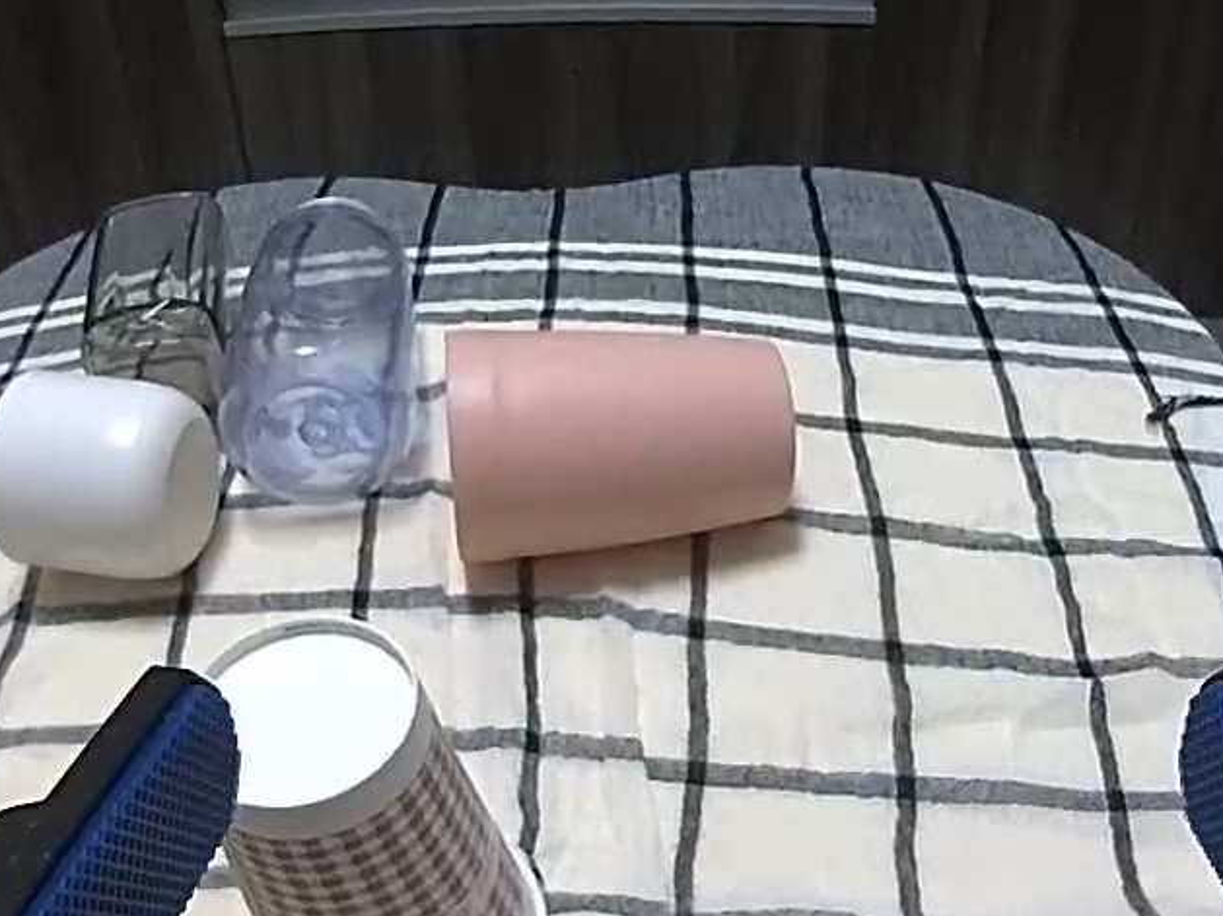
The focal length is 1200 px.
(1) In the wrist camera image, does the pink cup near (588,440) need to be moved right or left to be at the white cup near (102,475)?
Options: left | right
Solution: left
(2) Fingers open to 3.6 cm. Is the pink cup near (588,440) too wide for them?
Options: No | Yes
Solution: Yes
